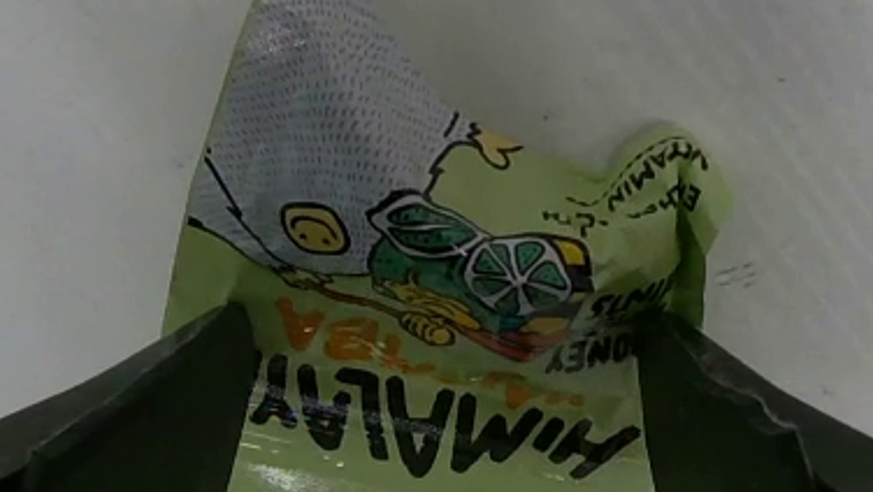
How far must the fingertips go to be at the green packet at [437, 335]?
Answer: 10 millimeters
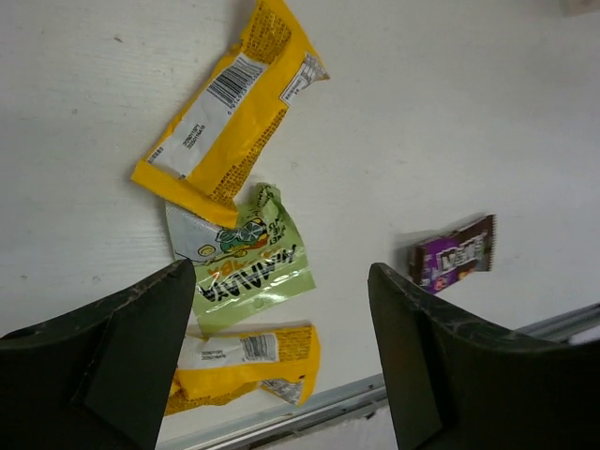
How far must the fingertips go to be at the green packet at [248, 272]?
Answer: 112 millimeters
